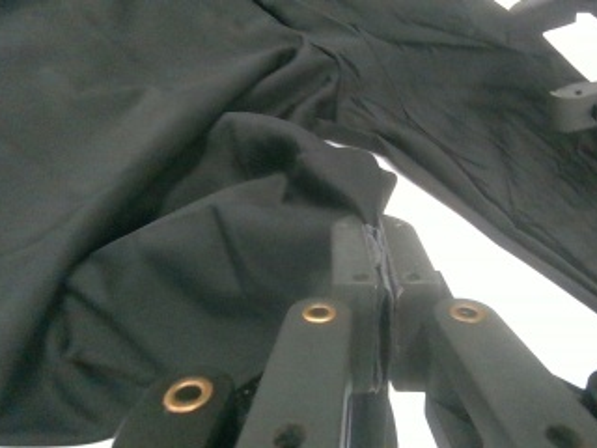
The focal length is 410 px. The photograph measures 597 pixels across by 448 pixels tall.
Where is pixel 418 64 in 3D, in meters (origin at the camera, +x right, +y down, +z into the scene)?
(0.082, -0.109, 0.269)

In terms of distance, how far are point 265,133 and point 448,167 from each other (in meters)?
0.111

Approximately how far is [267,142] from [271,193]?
0.027m

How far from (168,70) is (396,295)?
184 millimetres

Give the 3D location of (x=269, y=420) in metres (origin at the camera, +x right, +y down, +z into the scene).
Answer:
(-0.003, 0.024, 0.050)

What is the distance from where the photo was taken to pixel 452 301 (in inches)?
2.84

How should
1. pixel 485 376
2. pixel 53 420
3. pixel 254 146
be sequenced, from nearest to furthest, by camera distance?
pixel 485 376 < pixel 53 420 < pixel 254 146

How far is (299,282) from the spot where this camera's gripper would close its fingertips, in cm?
5.4

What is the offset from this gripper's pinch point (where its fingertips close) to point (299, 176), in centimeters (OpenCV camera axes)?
(-1.8, -2.8, 6.3)

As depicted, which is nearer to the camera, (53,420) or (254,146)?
(53,420)

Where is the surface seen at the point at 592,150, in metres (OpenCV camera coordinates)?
(0.208, -0.052, 0.269)

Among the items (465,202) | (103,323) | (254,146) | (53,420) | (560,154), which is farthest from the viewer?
(560,154)

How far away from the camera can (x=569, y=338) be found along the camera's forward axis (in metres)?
0.199

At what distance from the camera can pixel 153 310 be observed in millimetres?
146

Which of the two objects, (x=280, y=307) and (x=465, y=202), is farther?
(x=465, y=202)

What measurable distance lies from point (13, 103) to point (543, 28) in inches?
11.35

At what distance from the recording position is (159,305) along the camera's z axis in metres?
0.148

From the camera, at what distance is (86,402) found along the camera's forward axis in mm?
120

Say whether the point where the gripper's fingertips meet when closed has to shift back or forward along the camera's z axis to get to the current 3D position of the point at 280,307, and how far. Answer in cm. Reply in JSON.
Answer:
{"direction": "forward", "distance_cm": 4.6}

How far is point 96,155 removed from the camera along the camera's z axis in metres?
0.180

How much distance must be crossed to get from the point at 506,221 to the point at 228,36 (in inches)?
7.50

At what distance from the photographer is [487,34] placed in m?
0.310

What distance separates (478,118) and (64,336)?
253 mm

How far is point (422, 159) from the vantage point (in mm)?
229

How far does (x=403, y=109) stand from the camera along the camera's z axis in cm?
24.4

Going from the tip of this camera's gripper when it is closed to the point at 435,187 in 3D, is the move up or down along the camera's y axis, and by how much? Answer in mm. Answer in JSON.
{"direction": "up", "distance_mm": 28}
